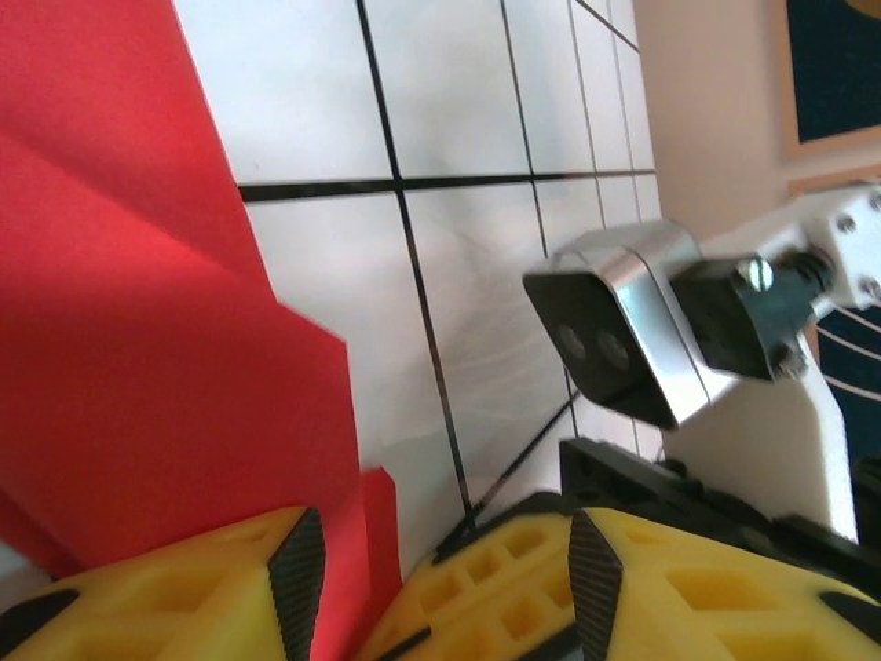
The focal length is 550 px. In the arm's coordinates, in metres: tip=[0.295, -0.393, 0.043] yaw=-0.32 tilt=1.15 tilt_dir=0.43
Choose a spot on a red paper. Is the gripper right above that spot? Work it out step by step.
Red paper: pixel (138, 343)
Spot straight below the gripper: (308, 518)
Gap right in the picture ≈ -0.040 m
Gap up in the picture ≈ 0.030 m
Picture right, in the arm's axes = (cos(yaw), sin(yaw)) = (cos(-0.32), sin(-0.32)) = (0.949, -0.315)
Picture up, in the arm's axes = (-sin(yaw), cos(yaw)) = (0.315, 0.949)
Move = gap right · picture right + gap up · picture up = -0.040 · (0.949, -0.315) + 0.030 · (0.315, 0.949) = (-0.029, 0.041) m
New position = tip + move = (0.295, -0.393) + (-0.029, 0.041) = (0.266, -0.352) m
Length of the move = √((-0.029)² + 0.041²) = 0.050 m
Lined up (within 0.02 m)? 0.050 ≥ 0.02, so no
